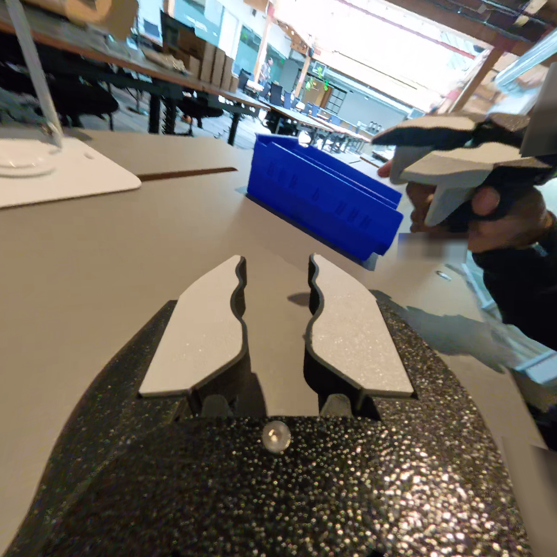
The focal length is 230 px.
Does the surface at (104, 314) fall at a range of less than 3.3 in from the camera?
No.

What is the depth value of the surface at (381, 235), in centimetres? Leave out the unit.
38

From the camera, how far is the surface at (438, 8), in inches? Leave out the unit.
157

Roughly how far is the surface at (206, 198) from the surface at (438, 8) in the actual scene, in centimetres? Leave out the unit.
640

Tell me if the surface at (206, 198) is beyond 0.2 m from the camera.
Yes.

